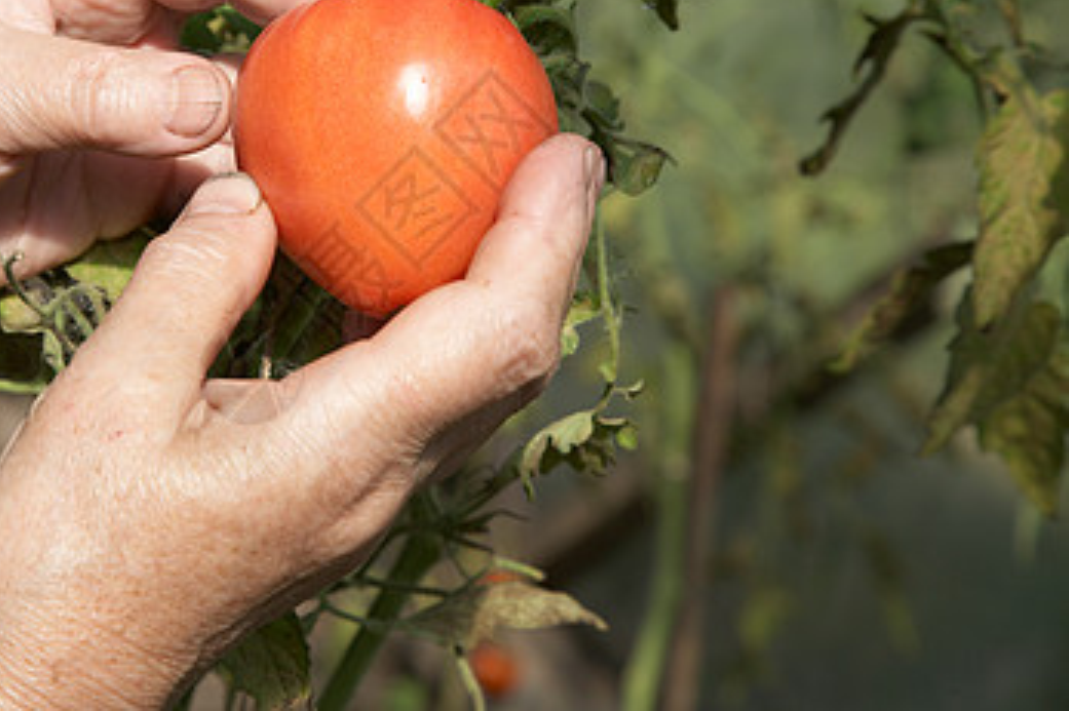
The photo places the surface at column 1005, row 180 at a depth of 527 millimeters.
From the viewpoint of this photo, the ripe tomato at column 389, row 133 is 445 millimeters away.
The real-world distance between the ripe tomato at column 389, row 133 and the serrated leaf at column 500, row 614 is approximately 134 millimeters.
The serrated leaf at column 500, row 614 lies at roughly 515 millimeters from the camera.
The surface at column 540, row 269 lies at roughly 451 millimeters from the camera.
The surface at column 358, row 23 sits 449 millimeters from the camera.
The actual distance between the surface at column 540, row 269 and the surface at column 358, row 23 is close to 64 millimeters.
In this image, the depth of the surface at column 435, row 115 is roughly 445 millimeters.
